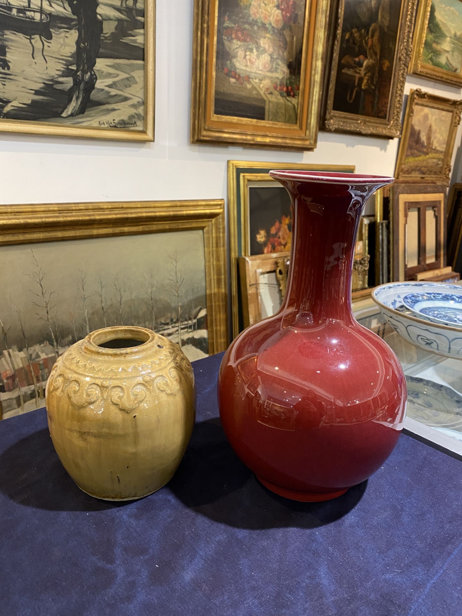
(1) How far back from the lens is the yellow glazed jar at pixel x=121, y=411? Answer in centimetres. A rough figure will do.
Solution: 56 cm
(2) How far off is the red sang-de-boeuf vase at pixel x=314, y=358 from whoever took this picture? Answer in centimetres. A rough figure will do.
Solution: 57 cm
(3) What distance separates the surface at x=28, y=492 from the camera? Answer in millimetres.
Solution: 637 mm
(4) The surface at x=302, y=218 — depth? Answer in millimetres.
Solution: 580 mm
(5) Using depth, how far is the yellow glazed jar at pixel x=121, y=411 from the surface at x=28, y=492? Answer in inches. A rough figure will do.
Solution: 7 in
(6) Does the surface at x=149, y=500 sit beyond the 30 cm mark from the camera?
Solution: Yes
